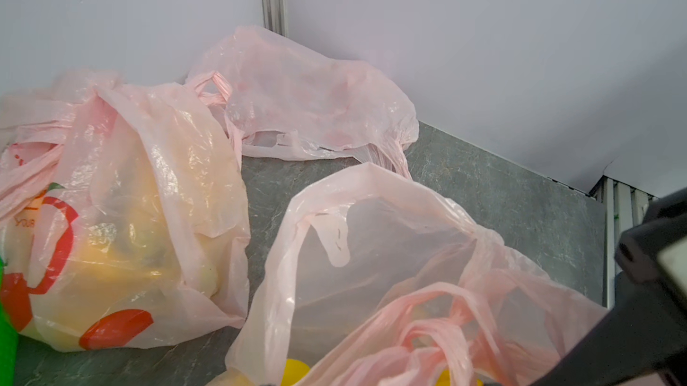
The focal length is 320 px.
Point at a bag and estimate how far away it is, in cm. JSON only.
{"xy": [304, 106], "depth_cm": 54.6}
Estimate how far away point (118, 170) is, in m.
0.25
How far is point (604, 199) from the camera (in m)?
0.55
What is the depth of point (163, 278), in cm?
26.0
